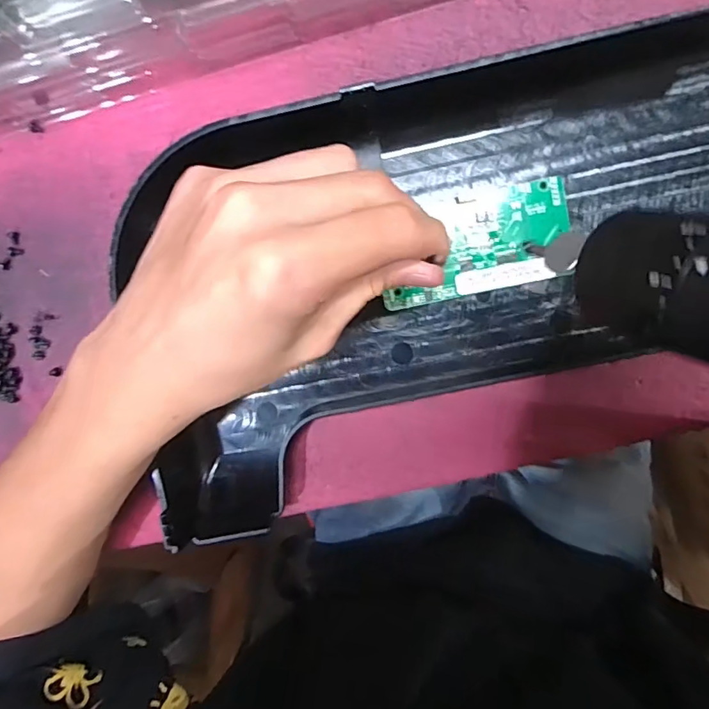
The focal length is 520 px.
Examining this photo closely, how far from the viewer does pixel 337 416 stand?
0.277 meters

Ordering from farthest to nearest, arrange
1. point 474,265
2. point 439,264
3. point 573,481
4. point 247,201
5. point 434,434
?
1. point 573,481
2. point 434,434
3. point 474,265
4. point 439,264
5. point 247,201

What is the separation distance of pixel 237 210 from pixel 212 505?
0.168 metres

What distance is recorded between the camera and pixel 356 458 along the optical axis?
281 mm

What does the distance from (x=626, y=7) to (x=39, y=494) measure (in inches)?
13.64

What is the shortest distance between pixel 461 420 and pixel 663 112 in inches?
7.13

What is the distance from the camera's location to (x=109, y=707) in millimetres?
251

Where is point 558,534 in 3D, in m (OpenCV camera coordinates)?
(0.188, 0.166, 0.475)

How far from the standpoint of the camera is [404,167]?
0.258 metres

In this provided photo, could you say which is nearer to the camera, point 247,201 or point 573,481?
point 247,201

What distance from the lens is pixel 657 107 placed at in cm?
25.0

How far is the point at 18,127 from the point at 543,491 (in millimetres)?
481

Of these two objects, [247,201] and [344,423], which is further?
[344,423]

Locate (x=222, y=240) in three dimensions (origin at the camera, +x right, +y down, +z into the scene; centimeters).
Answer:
(-3.9, -3.4, 15.3)

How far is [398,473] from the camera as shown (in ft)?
0.931

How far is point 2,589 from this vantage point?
23.4cm

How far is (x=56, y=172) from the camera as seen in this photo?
0.271m

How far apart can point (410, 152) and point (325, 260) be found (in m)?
0.133

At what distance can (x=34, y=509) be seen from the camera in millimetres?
213

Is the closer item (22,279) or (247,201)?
(247,201)

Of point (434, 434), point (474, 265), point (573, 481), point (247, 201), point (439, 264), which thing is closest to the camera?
point (247, 201)

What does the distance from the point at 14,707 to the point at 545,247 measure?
0.337m

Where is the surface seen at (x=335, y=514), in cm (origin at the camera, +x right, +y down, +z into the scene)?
(-1.8, 15.6, 50.3)
